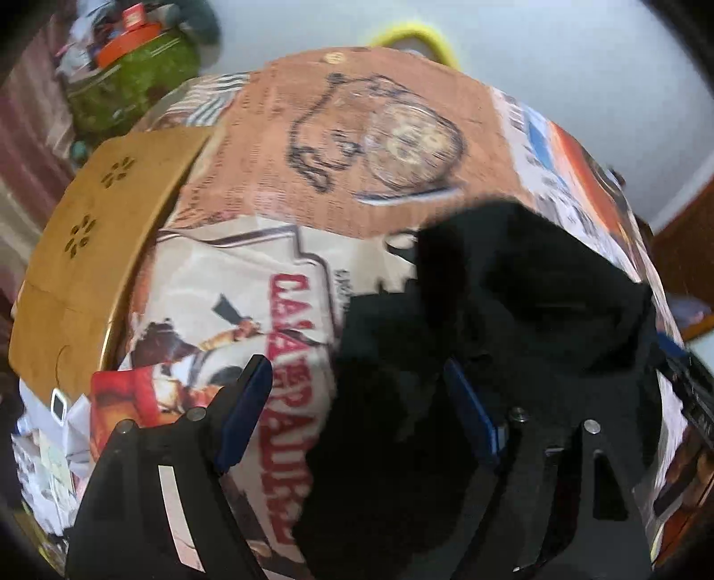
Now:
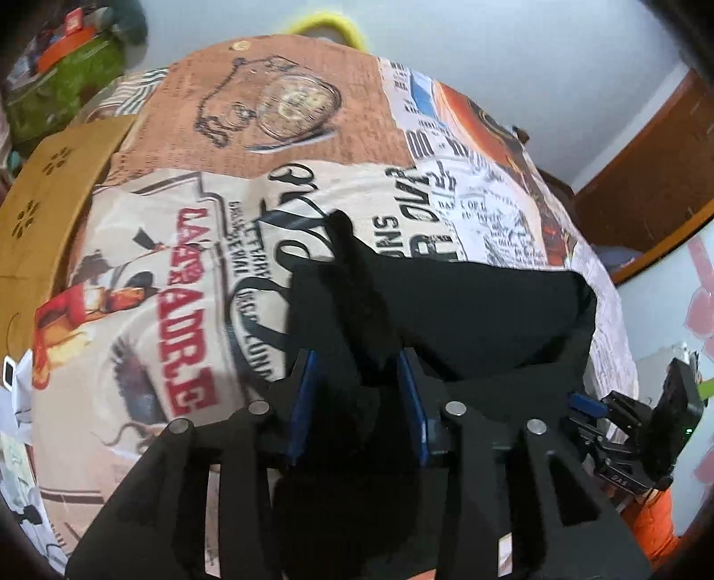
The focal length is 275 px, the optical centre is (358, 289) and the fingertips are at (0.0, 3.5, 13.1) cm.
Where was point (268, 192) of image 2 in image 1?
[387, 269]
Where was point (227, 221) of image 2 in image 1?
[334, 298]
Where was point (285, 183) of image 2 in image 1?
[409, 262]
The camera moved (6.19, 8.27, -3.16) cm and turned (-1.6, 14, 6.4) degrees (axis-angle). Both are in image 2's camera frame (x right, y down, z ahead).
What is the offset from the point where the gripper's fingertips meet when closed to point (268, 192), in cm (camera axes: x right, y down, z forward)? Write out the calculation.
Same point in image 1: (387, 269)
Lens distortion: too large to triangulate
Depth ~ 28.0 cm
Right of the camera ~ -10.0 cm
Down from the camera ~ -10.8 cm
Offset = (right, down, depth) - fingertips = (-10.0, -10.8, 28.0) - (0.0, 3.5, 13.1) = (-10.0, -14.3, 14.9) cm
Between the fingers? no
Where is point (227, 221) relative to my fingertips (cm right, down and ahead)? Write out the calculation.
Same point in image 1: (334, 298)
Lens distortion: too large to triangulate
Depth ~ 27.8 cm
Right of the camera ~ -14.8 cm
Down from the camera ~ -7.7 cm
Offset = (right, down, depth) - fingertips = (-14.8, -7.7, 27.8) - (0.0, 3.5, 13.1) = (-14.8, -11.2, 14.7) cm
Between the fingers? no
